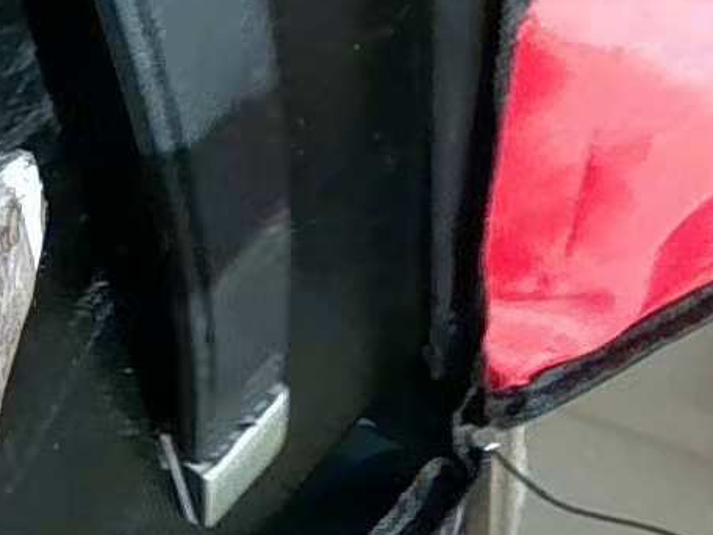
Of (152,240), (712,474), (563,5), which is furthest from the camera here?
(712,474)

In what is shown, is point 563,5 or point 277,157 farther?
point 563,5

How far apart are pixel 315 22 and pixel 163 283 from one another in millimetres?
58

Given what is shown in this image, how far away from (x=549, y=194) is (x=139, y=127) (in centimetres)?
15.6

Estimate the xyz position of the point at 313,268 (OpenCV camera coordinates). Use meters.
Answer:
(-0.010, 0.000, 0.230)

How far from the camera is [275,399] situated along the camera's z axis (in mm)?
220

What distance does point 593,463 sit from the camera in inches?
25.90

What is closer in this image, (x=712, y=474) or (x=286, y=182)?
(x=286, y=182)

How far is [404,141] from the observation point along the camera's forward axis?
24.3 cm

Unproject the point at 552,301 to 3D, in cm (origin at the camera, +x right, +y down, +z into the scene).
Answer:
(5.9, 1.0, 30.7)

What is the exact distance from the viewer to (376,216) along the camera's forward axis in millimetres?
246

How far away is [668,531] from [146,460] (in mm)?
532

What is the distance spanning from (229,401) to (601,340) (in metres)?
0.167

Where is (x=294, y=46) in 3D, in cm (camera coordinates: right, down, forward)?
(-1.2, -4.1, 18.9)

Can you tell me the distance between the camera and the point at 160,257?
16.9 cm

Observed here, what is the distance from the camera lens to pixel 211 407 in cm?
19.6

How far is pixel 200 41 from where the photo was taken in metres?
0.152

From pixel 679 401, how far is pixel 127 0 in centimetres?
49.6

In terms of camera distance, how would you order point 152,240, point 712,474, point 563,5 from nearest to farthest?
point 152,240, point 563,5, point 712,474

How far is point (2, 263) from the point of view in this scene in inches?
4.16

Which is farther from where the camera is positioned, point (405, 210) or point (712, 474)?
point (712, 474)

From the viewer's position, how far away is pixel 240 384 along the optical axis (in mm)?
201

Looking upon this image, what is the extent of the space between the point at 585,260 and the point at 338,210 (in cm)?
10.4
